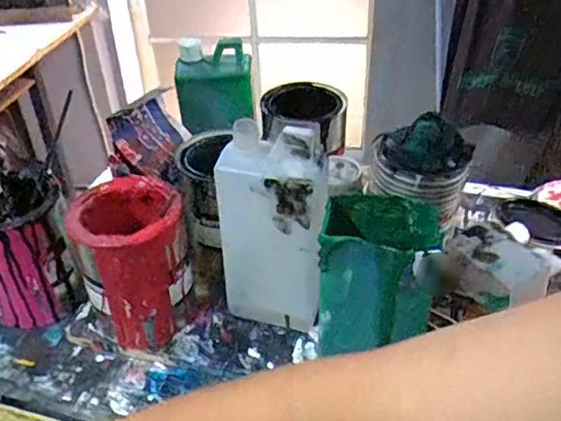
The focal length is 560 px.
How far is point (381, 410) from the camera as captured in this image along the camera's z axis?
0.274 metres

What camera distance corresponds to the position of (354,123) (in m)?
2.307

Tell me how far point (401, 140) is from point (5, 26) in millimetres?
1536

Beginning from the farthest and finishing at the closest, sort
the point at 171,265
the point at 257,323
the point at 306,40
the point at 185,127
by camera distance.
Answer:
the point at 306,40 → the point at 185,127 → the point at 257,323 → the point at 171,265

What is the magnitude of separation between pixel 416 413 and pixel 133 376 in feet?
1.273

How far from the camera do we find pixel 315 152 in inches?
19.66

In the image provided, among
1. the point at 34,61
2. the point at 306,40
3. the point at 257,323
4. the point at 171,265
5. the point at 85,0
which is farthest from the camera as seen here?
the point at 306,40

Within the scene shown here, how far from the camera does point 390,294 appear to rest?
45.1 cm

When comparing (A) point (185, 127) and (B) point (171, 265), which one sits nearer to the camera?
(B) point (171, 265)

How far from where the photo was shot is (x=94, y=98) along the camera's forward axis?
213.5 centimetres

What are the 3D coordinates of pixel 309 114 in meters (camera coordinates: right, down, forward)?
(0.037, -0.121, 0.707)

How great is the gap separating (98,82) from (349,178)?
66.52 inches

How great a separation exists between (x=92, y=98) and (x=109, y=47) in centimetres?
21.9

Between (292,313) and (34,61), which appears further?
(34,61)

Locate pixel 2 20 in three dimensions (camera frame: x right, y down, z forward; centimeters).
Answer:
(-84.5, -57.7, 169.7)

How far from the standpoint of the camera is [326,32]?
2278 millimetres

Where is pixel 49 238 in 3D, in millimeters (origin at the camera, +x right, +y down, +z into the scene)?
(-244, 30, 589)

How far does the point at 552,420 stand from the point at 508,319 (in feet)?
0.174

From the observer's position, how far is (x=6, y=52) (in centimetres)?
173.7

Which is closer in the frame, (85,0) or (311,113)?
(311,113)

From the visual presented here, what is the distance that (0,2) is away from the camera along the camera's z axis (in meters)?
1.671

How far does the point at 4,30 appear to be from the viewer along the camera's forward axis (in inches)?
67.25

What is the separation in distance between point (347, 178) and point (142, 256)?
0.866 ft
